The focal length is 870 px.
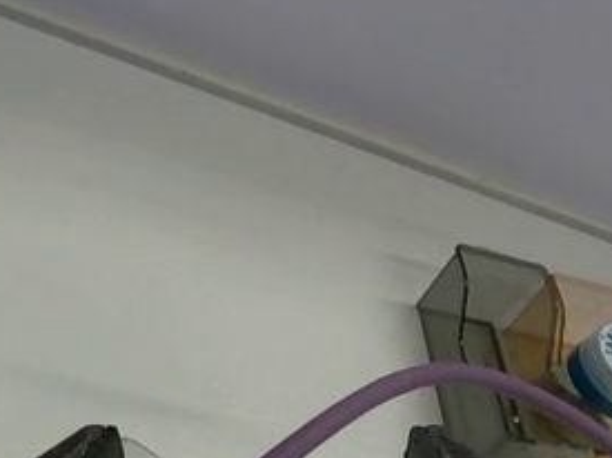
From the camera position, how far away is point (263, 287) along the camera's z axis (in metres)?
0.60

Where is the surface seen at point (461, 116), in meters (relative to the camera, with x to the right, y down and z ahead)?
(0.139, -0.098, 0.798)

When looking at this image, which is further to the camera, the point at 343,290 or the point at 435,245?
the point at 435,245

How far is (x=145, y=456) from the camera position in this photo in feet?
0.78

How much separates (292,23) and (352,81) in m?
0.07

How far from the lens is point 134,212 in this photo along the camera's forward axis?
0.59 m

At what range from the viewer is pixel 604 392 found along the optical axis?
22.76 inches

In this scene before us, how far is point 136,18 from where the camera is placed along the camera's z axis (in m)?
0.73

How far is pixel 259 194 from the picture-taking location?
2.182 feet

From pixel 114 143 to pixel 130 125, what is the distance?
0.088 ft

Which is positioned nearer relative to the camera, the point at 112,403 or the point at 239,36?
the point at 112,403

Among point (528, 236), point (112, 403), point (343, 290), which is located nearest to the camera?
point (112, 403)

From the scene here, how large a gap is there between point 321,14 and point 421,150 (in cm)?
16.3

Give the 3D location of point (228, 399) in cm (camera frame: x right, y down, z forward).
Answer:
(-4.7, 10.3, 51.9)

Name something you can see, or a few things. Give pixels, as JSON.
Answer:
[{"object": "purple cable", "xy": [306, 436]}]

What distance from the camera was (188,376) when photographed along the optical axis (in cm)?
51.8

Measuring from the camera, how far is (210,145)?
0.68 metres

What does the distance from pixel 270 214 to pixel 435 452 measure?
533mm
